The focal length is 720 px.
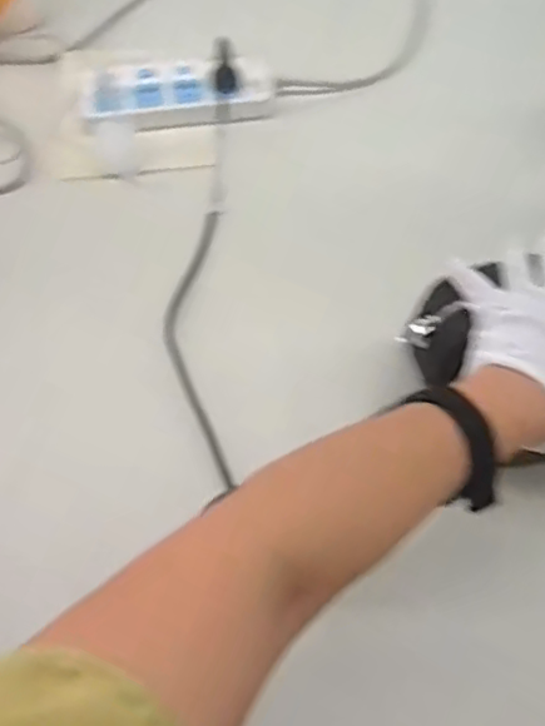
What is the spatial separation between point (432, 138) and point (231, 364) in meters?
0.336

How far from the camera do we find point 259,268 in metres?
0.703

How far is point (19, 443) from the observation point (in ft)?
2.254

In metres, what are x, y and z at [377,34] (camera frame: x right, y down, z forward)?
(0.122, -0.381, 0.805)

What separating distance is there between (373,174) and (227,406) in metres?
0.300

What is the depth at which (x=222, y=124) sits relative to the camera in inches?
27.85

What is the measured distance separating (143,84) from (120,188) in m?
0.127

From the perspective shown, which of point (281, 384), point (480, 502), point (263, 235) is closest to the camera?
point (480, 502)

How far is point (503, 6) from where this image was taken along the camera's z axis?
0.867 meters

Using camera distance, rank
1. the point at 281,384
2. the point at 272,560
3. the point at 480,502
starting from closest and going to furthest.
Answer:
the point at 272,560 → the point at 480,502 → the point at 281,384

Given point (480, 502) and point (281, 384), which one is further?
point (281, 384)

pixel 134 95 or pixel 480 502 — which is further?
pixel 134 95

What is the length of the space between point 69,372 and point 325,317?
0.256 m

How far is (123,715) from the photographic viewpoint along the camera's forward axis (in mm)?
212

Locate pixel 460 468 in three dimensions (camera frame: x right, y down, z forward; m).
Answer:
(0.096, 0.053, 0.395)

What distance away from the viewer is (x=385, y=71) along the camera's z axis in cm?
77.9

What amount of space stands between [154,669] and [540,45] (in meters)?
0.810

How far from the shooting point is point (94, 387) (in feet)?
2.314

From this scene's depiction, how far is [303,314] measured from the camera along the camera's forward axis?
0.701 meters

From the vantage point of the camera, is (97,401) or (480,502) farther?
(97,401)

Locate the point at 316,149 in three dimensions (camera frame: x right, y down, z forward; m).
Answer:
(0.045, -0.224, 0.735)

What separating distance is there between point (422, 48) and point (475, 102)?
9.6 centimetres

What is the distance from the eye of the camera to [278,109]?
0.738 m
